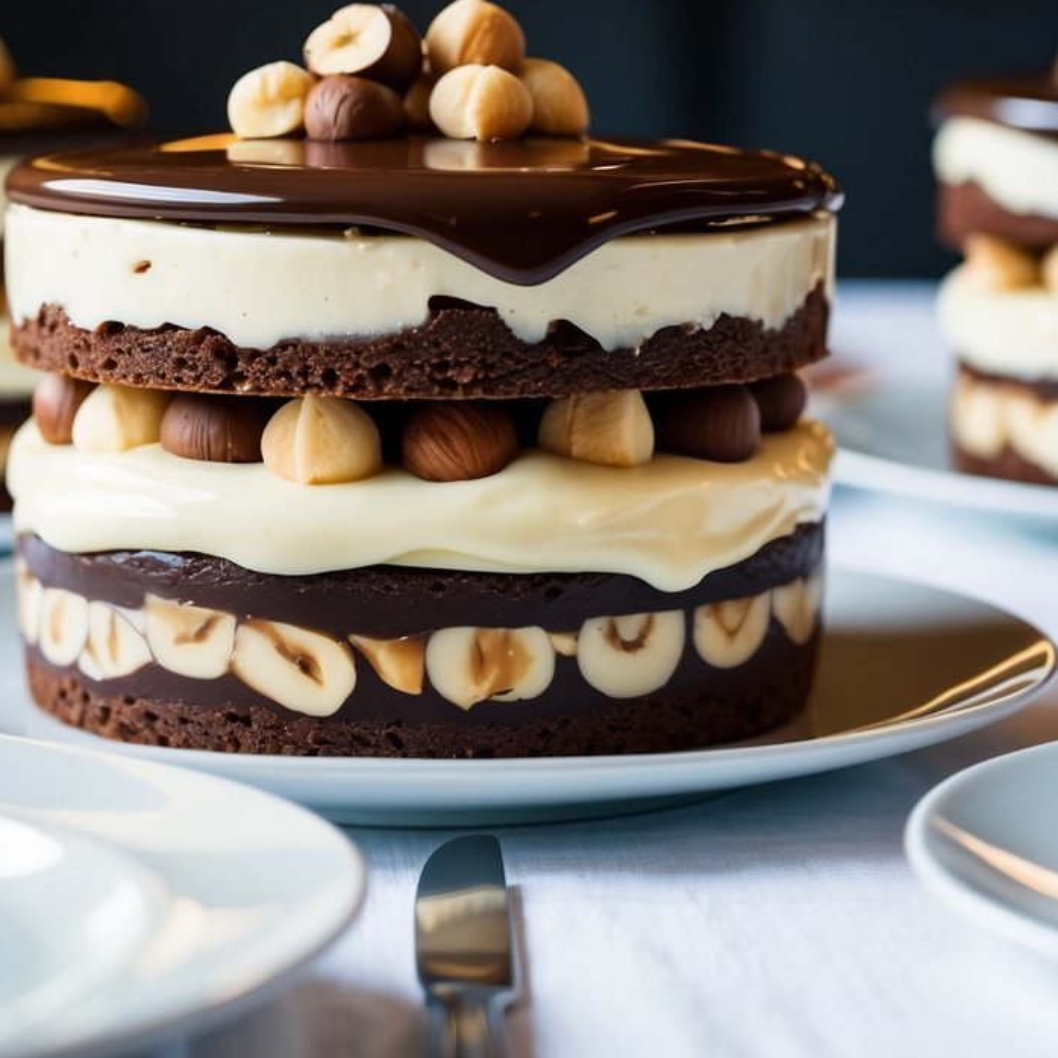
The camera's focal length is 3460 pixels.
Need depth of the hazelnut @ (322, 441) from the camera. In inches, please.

19.2 inches

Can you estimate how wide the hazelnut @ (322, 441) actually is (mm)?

17 millimeters

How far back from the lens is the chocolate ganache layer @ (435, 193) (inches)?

19.0 inches

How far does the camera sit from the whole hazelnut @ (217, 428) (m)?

0.500 meters

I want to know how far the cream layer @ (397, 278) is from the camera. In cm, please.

48.6 centimeters

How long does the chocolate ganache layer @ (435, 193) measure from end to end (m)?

0.118 meters

